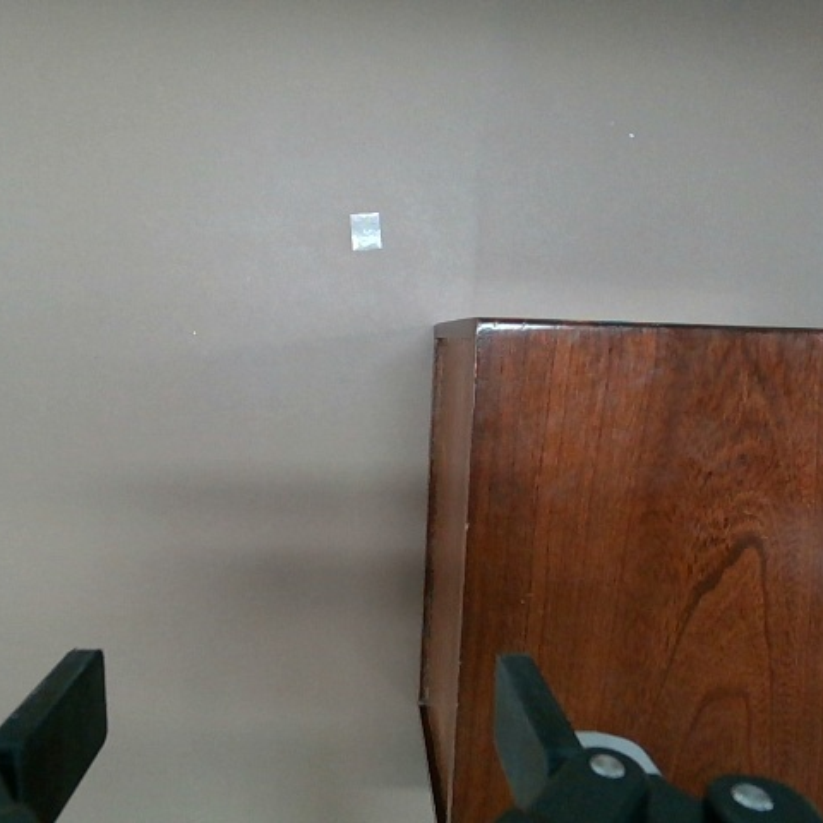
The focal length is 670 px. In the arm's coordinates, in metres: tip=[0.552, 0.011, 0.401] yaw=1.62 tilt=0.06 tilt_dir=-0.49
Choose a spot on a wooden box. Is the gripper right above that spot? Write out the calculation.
Wooden box: pixel (659, 496)
Where the gripper would land: (346, 424)
Error right in the picture ~ 0.176 m
Error up in the picture ~ -0.012 m
Picture right, in the arm's axes = (cos(yaw), sin(yaw)) = (cos(1.62), sin(1.62)) = (-0.049, 0.999)
Picture up, in the arm's axes = (-sin(yaw), cos(yaw)) = (-0.999, -0.049)
Move = error right * picture right + error up * picture up = 0.176 * (-0.049, 0.999) + (-0.012) * (-0.999, -0.049) = (0.003, 0.176) m
New position = tip + move = (0.552, 0.011) + (0.003, 0.176) = (0.555, 0.187) m
Distance to move = sqrt(0.003**2 + 0.176**2) = 0.176 m
Lined up (within 0.02 m)? 0.176 >= 0.02, so no
